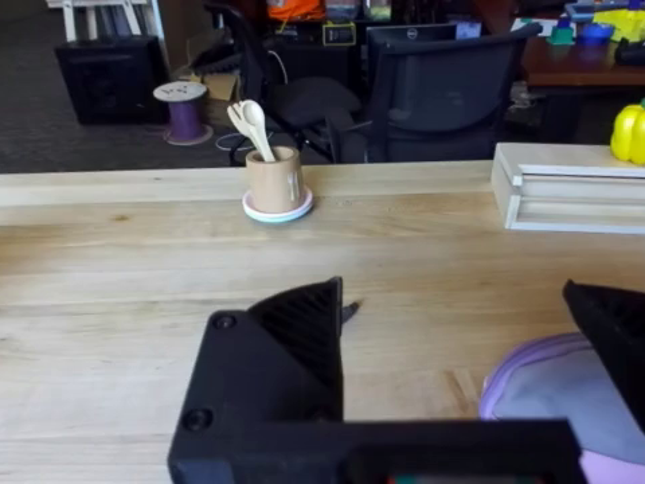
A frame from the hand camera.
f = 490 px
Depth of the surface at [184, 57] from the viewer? approx. 12.6 ft
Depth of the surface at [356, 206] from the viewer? approx. 2.1 ft
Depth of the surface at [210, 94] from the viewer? approx. 10.9 ft
